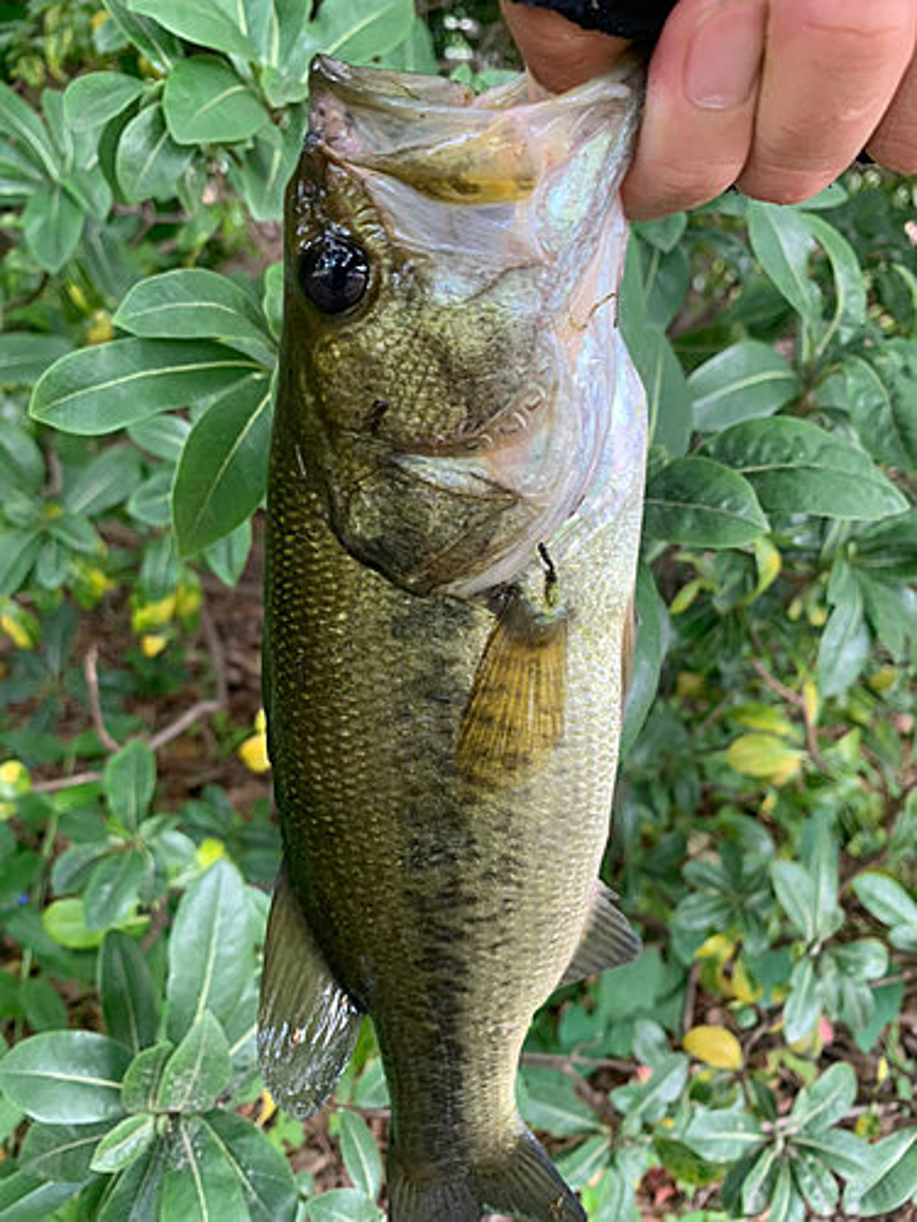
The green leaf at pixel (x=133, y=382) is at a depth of 320 millimeters.
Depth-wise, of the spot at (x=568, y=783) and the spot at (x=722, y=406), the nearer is the spot at (x=568, y=783).
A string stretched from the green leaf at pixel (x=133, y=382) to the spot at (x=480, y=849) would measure 170 millimeters.
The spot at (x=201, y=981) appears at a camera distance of 329 millimeters.
